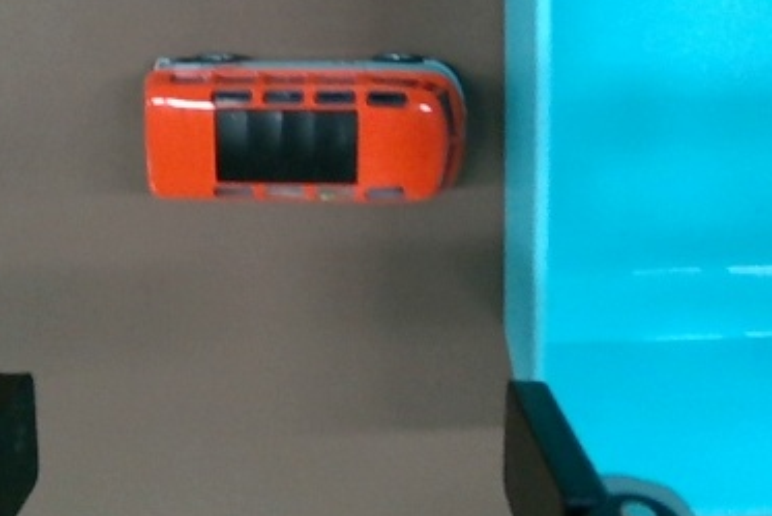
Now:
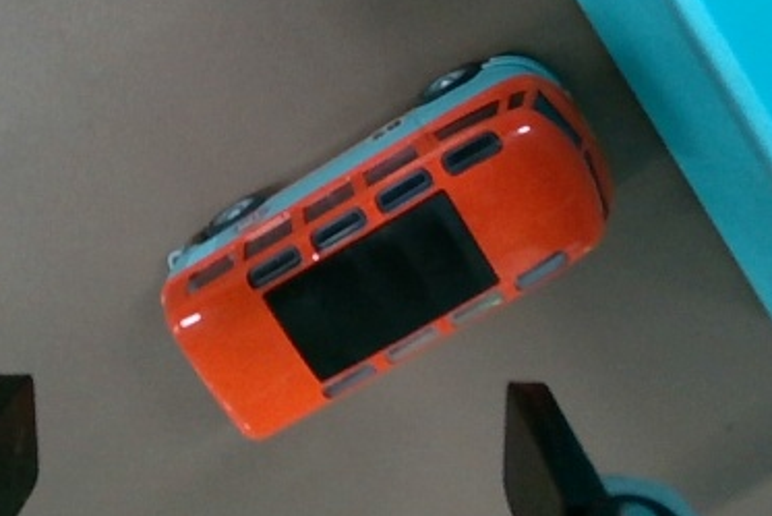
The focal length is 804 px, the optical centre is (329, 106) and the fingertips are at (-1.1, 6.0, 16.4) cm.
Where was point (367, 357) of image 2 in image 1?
[253, 182]
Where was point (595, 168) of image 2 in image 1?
[452, 156]
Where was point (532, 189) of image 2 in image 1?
[408, 143]
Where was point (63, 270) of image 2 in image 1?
[80, 31]
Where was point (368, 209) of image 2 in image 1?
[307, 96]
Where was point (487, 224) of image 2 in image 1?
[370, 146]
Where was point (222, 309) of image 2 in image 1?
[183, 104]
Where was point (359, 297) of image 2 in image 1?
[271, 144]
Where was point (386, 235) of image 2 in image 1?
[309, 117]
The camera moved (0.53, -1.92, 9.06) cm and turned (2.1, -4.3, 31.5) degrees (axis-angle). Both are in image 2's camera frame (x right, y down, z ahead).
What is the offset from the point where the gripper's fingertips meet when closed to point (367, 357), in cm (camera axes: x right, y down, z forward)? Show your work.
Same point in image 1: (253, 182)
Lens distortion: small
Without the rotation = (253, 182) rotated by (-2.1, 4.3, -31.5) degrees = (369, 223)
Parallax in y = 223 - 357 = -134 px
Pixels from centre = 223 - 106 = 117 px
Depth = (focal length * move down - pixels from centre * move ahead) / parallax = (804 * (-1.92) - 117 * 9.06) / (-134) = (-1543.68 - 1060.02) / (-134) = -2603.7 / (-134) = 19.4 cm
Right of the camera = (x - centre x) * depth / focal length = (367 - 329) * 19.4 / 804 = 0.9 cm
Down from the camera = (y - centre y) * depth / focal length = (357 - 106) * 19.4 / 804 = 6.1 cm
Offset = (right, down, depth) - fingertips = (0.9, 6.1, 19.4) - (-1.1, 6.0, 16.4) = (2.0, 0.1, 3.0) cm
Between the fingers? no
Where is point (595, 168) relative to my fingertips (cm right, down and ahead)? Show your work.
Same point in image 1: (452, 156)
Lens distortion: small
Without the rotation = (452, 156) rotated by (-2.1, 4.3, -31.5) degrees = (528, 96)
Parallax in y = 96 - 168 = -72 px
Pixels from centre = 96 - 106 = -10 px
Depth = (focal length * move down - pixels from centre * move ahead) / parallax = (804 * (-1.92) - (-10) * 9.06) / (-72) = (-1543.68 - (-90.6)) / (-72) = -1453.08 / (-72) = 20.2 cm
Right of the camera = (x - centre x) * depth / focal length = (595 - 329) * 20.2 / 804 = 6.7 cm
Down from the camera = (y - centre y) * depth / focal length = (168 - 106) * 20.2 / 804 = 1.6 cm
Offset = (right, down, depth) - fingertips = (6.7, 1.6, 20.2) - (-1.1, 6.0, 16.4) = (7.8, -4.4, 3.8) cm
Between the fingers? no
